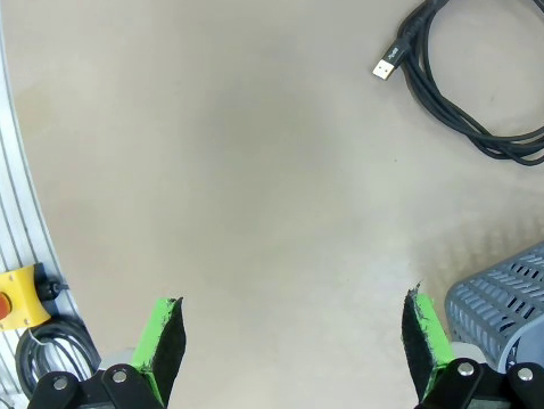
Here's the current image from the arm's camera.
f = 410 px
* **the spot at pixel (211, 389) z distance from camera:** 0.329 meters
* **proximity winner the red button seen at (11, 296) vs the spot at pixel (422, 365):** the spot at pixel (422, 365)
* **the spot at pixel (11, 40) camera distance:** 0.317 meters
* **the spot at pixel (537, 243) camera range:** 0.300 meters
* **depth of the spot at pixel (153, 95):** 0.312 meters
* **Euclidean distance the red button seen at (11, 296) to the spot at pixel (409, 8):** 0.531 meters
